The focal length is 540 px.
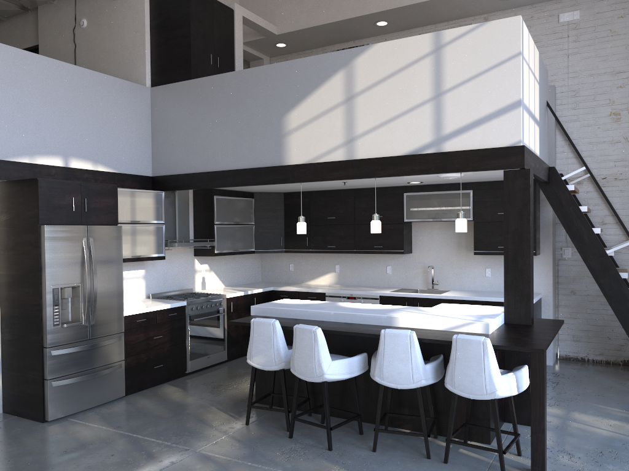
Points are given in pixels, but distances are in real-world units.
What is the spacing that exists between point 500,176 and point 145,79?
14.6ft

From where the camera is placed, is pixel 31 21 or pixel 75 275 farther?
pixel 31 21

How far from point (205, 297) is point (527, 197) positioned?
3.97 meters

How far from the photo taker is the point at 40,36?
7.75 m

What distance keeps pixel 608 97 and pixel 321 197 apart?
387 cm

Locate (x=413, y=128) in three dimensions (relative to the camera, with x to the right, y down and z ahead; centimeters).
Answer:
(92, -108, 509)

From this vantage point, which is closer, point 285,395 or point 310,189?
point 285,395

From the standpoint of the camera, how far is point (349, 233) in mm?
7663

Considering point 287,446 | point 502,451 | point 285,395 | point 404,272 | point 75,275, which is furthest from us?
point 404,272

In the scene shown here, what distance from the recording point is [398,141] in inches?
204

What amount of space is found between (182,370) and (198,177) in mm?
2250

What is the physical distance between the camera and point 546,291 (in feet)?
22.0

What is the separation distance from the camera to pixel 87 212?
525 cm

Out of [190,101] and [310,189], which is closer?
[190,101]

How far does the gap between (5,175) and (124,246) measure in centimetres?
136

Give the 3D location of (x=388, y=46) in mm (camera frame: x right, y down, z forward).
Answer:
(706, -1882, 5195)

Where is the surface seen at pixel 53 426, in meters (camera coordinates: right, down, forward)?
(-2.29, 1.60, 4.77)

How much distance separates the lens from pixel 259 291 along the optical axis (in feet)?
25.0

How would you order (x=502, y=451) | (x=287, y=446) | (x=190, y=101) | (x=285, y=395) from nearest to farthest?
(x=502, y=451)
(x=287, y=446)
(x=285, y=395)
(x=190, y=101)

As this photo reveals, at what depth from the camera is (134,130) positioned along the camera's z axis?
654 cm

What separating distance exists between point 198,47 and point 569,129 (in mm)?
4738

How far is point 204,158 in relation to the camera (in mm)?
6354

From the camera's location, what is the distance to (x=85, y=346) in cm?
508
